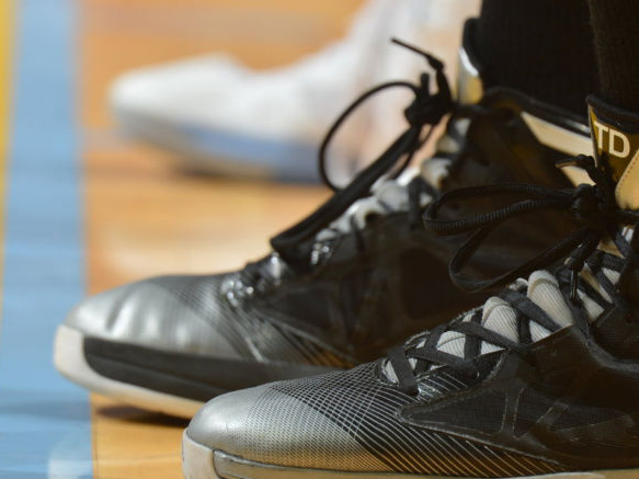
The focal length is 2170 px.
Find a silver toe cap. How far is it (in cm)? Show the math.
Pixel: (278, 432)
Edges: (197, 412), (386, 466)
Size in the image = √((386 − 197)² + (466 − 412)²) = 197 px
Real size ≈ 8.9 cm
Distance from the camera = focal length × real size ÷ size in the image = 2170 × 8.9 ÷ 197 = 98.0 cm
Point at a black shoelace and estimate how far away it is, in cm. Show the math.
Pixel: (516, 298)
Edges: (384, 375), (615, 204)
Size in the image = √((615 − 384)² + (375 − 204)²) = 287 px
Real size ≈ 13.1 cm
Distance from the camera = focal length × real size ÷ size in the image = 2170 × 13.1 ÷ 287 = 99.0 cm
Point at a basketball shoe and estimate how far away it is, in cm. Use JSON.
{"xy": [604, 383], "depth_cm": 97.4}
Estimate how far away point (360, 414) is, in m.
0.984
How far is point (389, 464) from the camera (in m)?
0.979
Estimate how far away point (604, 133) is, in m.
0.975
